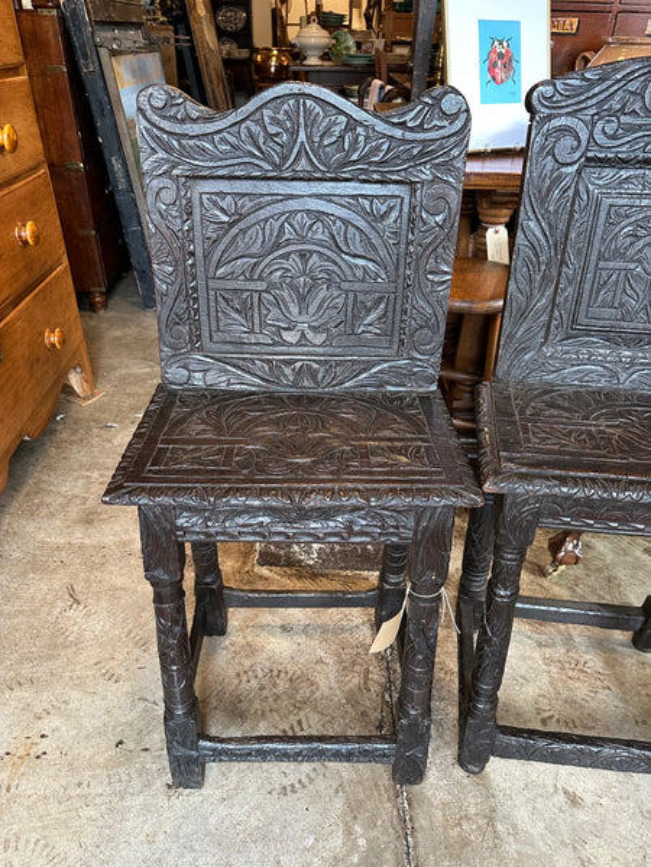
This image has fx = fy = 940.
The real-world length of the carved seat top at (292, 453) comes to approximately 0.41 m.
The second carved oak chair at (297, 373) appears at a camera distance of 1.30 m.
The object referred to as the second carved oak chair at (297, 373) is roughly 0.86 m long.
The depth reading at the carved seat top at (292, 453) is 1.14 m.
